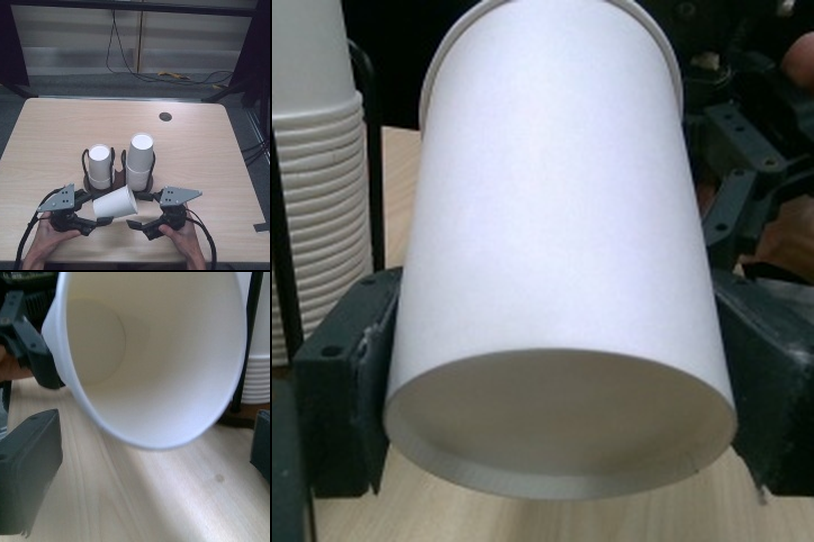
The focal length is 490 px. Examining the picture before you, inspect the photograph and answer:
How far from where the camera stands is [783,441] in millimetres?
70

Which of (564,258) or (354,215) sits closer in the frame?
(564,258)

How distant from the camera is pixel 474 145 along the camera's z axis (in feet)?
0.262

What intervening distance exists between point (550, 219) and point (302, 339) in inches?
5.59

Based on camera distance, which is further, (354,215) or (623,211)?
(354,215)

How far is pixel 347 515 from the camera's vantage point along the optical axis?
0.505ft

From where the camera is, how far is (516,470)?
0.277 feet

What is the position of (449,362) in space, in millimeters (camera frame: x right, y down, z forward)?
(-12, 12, 61)

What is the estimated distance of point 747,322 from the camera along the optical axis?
78mm

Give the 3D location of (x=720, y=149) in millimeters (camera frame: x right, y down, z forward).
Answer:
(62, -42, 177)

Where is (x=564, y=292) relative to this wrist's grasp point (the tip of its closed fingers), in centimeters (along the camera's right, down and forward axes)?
(0.2, -0.5, -5.1)

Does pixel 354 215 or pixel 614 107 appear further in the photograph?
pixel 354 215

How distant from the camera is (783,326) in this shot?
0.075m

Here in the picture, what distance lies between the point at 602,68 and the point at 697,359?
5.2 centimetres

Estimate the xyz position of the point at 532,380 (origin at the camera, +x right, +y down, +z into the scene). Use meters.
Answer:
(-0.001, 0.014, 0.065)

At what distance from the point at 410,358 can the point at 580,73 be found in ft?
0.180

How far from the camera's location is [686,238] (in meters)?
0.077

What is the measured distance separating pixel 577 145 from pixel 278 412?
56mm

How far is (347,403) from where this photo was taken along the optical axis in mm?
65

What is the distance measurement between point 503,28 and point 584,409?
71 millimetres

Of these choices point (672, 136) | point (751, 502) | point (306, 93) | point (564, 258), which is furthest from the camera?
point (751, 502)

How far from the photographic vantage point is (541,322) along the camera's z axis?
60 mm

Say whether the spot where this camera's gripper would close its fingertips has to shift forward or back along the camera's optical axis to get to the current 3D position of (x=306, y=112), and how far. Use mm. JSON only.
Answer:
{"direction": "forward", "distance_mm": 40}

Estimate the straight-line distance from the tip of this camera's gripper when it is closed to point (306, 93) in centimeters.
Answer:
10.8

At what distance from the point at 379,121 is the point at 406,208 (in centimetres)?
16.6

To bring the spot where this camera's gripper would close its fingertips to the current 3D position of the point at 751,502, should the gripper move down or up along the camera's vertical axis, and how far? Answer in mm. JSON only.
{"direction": "down", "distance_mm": 75}

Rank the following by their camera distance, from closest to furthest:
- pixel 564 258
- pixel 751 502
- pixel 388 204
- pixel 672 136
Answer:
1. pixel 564 258
2. pixel 672 136
3. pixel 751 502
4. pixel 388 204
